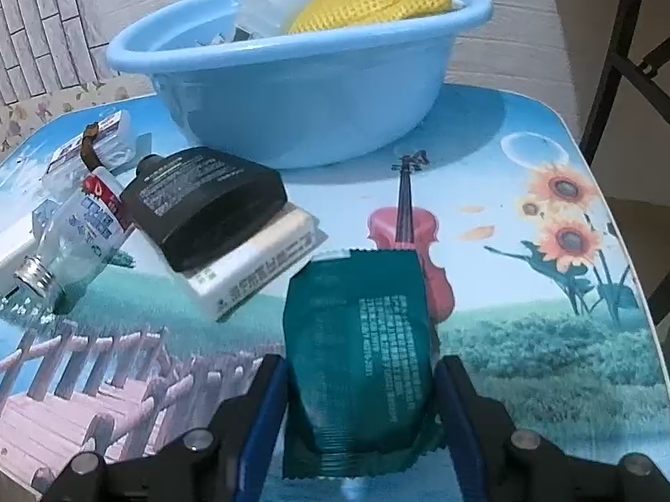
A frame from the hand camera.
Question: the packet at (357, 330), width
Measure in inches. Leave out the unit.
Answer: 1.7

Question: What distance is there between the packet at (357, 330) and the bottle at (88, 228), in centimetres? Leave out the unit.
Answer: 16.1

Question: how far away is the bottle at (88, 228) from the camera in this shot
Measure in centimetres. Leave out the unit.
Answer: 17.7

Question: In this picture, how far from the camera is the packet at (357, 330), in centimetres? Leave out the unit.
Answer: 12.3

